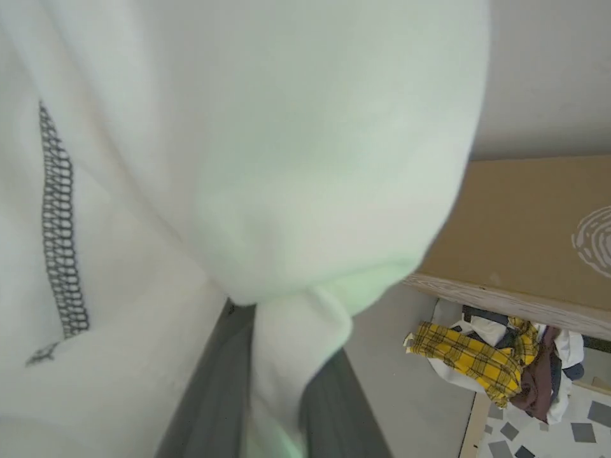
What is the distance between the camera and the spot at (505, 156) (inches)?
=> Approximately 26.6in.
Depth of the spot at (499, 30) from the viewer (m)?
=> The camera is 0.420m from the spot at (499, 30).
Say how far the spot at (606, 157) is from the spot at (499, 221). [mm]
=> approx 172mm
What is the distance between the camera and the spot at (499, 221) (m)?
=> The depth is 0.577m.
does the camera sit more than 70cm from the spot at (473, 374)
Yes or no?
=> Yes.
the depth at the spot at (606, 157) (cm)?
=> The depth is 50.5cm.
